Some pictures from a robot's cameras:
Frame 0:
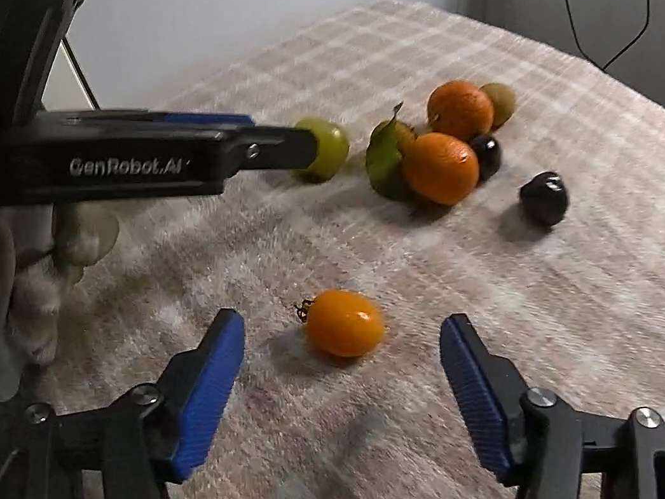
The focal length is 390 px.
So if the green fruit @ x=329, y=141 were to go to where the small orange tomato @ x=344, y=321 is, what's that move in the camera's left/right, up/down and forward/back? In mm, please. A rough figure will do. Right 7 mm, down 77 mm, back 69 mm.
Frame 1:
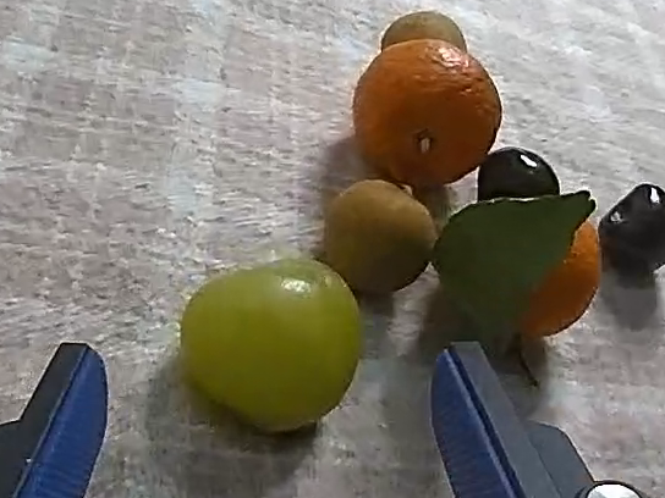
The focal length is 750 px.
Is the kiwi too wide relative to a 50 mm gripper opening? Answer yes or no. No.
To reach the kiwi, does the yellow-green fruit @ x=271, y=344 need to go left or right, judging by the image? Right.
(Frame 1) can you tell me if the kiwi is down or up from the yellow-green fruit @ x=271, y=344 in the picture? Up.
